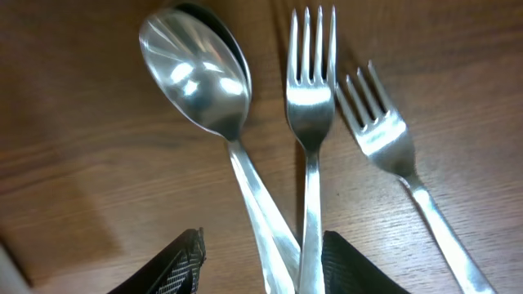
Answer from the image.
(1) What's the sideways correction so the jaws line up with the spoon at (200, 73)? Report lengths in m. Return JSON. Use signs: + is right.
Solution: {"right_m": -0.029}
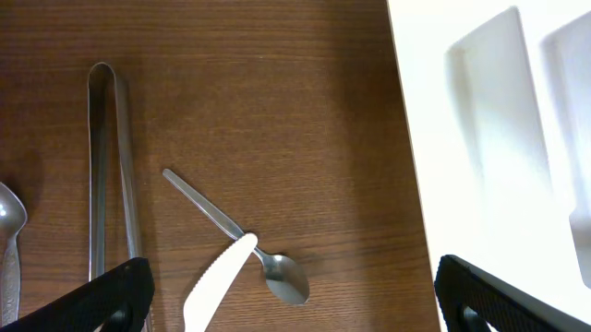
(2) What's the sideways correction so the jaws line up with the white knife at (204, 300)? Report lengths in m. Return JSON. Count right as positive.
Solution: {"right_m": -0.066}
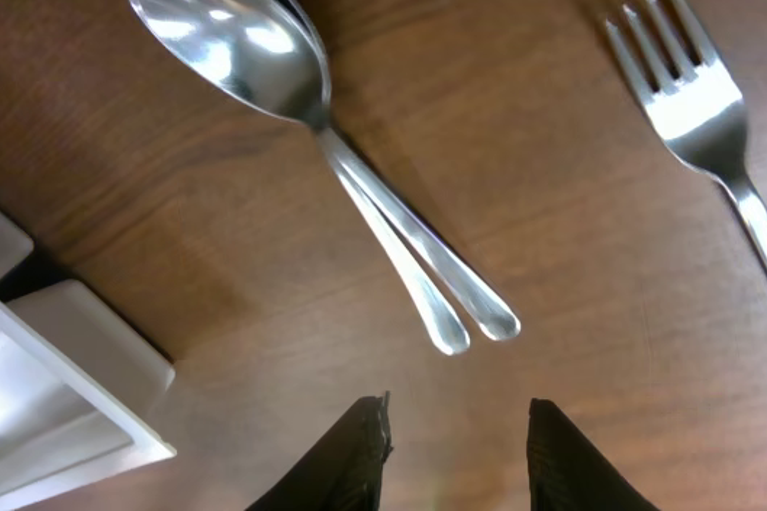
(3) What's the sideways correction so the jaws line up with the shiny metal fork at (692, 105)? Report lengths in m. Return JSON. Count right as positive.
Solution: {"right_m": 0.078}
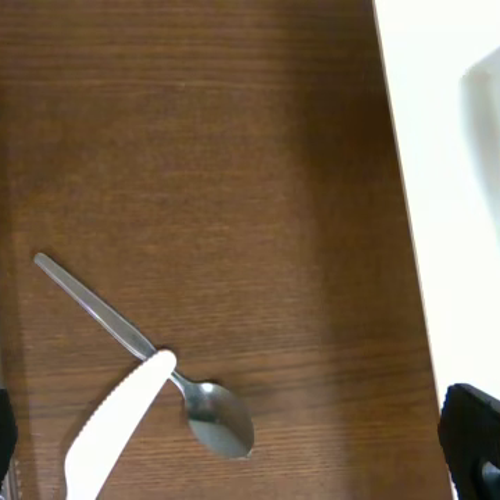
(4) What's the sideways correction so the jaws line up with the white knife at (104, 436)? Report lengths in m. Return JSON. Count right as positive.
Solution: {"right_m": -0.060}
